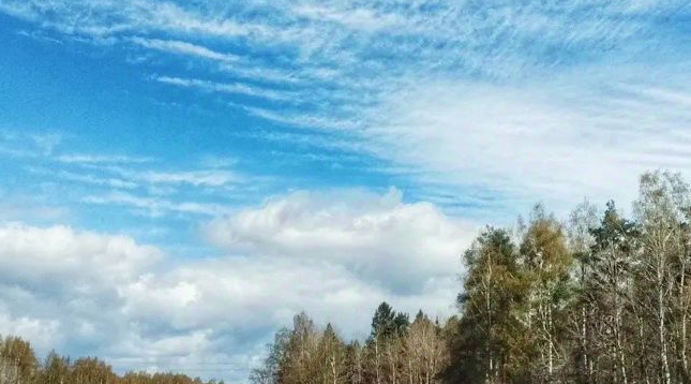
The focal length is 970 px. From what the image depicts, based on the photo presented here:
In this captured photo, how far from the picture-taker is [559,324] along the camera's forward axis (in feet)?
225

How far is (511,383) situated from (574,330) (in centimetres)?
575

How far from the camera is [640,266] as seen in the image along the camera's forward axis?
61.0 m

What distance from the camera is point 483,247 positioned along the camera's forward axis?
72534 millimetres

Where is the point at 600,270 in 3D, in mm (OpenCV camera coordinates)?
(17306, 5380, 64493)

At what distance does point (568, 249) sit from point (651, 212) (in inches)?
570

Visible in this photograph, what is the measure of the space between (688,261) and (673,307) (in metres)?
3.18

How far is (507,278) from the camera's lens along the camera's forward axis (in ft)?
225

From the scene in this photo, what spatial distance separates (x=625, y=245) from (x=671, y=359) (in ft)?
31.4

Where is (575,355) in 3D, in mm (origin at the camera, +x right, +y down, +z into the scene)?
(15726, 11184, 65156)

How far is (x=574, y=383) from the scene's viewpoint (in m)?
63.2

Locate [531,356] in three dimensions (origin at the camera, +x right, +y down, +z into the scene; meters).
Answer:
(13.14, 11.60, 67.56)

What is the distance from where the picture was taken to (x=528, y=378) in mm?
66513

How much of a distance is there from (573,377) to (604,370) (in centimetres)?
214

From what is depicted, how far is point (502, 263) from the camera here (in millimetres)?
70968

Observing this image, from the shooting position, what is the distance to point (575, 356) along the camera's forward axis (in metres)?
65.2

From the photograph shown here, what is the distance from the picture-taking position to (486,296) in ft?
228
